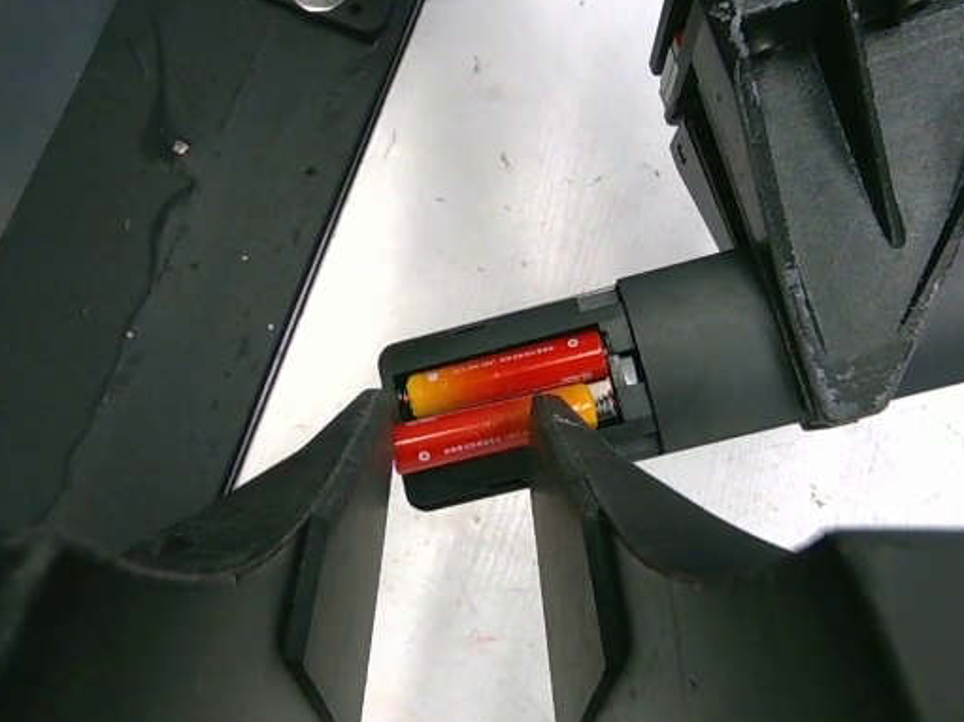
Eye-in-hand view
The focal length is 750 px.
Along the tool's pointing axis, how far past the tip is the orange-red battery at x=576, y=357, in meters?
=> 0.011 m.
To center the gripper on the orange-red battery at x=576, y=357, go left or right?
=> Right.
